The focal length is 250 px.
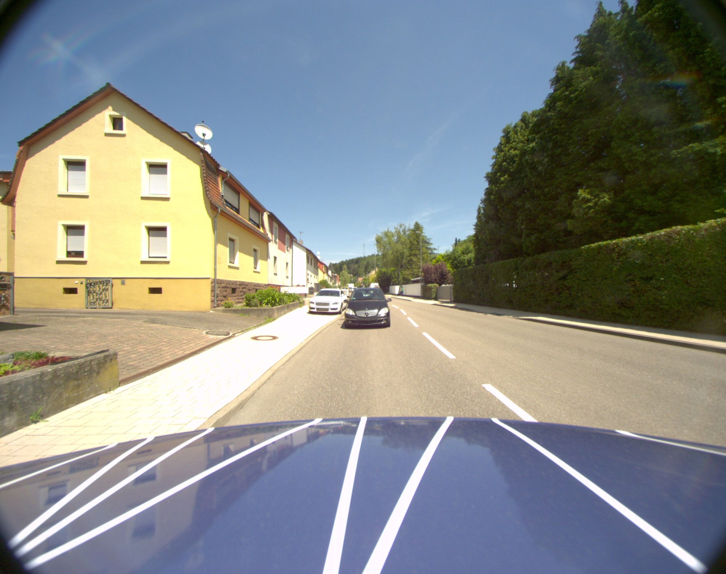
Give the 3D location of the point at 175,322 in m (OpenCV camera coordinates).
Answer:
(-6.56, 1.12, 8.88)

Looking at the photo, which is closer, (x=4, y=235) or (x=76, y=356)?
(x=76, y=356)

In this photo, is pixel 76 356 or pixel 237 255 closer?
pixel 76 356

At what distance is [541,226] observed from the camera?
1290 cm

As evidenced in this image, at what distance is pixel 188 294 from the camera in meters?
11.3

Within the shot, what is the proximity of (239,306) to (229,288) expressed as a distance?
1.48 m

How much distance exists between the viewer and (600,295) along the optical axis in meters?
9.06

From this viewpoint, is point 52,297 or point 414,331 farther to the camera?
point 52,297

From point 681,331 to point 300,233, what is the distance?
39829 millimetres

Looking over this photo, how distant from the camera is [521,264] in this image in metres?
13.2

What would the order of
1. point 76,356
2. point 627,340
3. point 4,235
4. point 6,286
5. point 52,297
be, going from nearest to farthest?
point 76,356 → point 627,340 → point 6,286 → point 52,297 → point 4,235

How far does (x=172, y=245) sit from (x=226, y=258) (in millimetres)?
2278

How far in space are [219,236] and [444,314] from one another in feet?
40.5

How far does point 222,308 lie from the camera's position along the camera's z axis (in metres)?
12.1

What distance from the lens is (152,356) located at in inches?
218

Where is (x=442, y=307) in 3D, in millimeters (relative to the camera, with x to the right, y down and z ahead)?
(5865, 1347, 19175)

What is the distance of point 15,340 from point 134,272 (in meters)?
6.55

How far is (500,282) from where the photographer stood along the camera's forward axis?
48.9 feet

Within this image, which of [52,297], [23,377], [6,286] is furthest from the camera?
[52,297]

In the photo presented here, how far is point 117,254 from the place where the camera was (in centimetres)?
1117

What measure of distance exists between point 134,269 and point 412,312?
14098mm

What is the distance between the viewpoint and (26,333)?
624 cm

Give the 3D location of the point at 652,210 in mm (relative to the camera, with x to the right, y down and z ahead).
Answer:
(9317, -2555, 8248)
